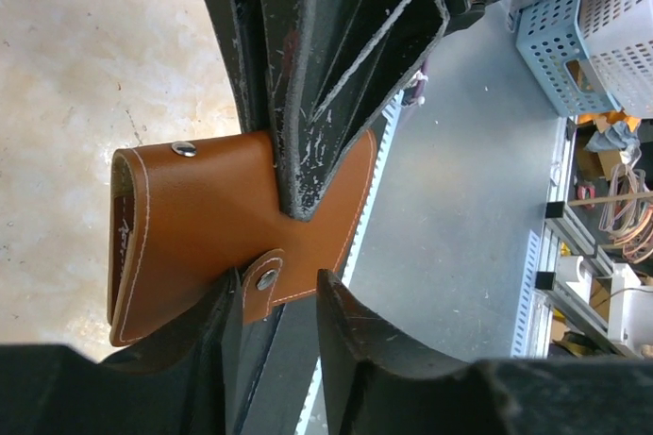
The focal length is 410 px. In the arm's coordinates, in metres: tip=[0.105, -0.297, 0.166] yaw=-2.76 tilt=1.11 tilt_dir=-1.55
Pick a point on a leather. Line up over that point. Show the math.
Leather: pixel (197, 221)
Where the gripper would land: (278, 279)
Gap right in the image ≈ -0.040 m
Gap up in the image ≈ 0.016 m
Image right, in the arm's axes = (cos(yaw), sin(yaw)) = (cos(-2.76), sin(-2.76)) = (-0.928, -0.372)
Image up, in the arm's axes = (-sin(yaw), cos(yaw)) = (0.372, -0.928)
Move = gap right × image right + gap up × image up = -0.040 × (-0.928, -0.372) + 0.016 × (0.372, -0.928) = (0.043, 0.000) m
New position = tip + move = (0.105, -0.297) + (0.043, 0.000) = (0.148, -0.297) m
Distance to move = √(0.043² + 0.000²) = 0.043 m
Lined up to begin with (within 0.02 m)? 0.043 ≥ 0.02, so no
